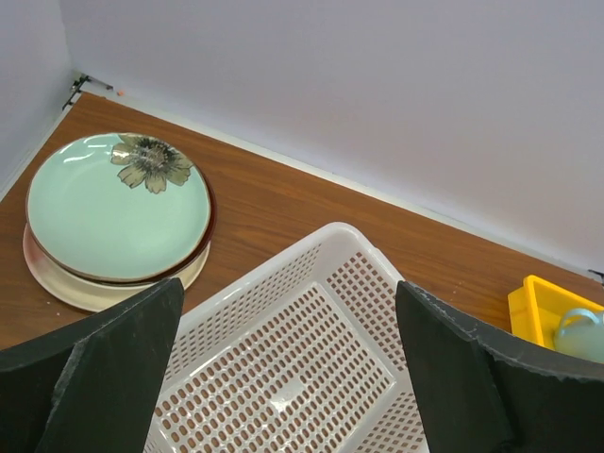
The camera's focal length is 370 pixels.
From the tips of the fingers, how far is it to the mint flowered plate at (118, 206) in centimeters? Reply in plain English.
The mint flowered plate sits 38.0 cm from the gripper's fingertips.
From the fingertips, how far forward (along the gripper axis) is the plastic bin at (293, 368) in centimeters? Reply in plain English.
Looking down the gripper's axis, the fingertips are behind the plastic bin by 9.9 cm.
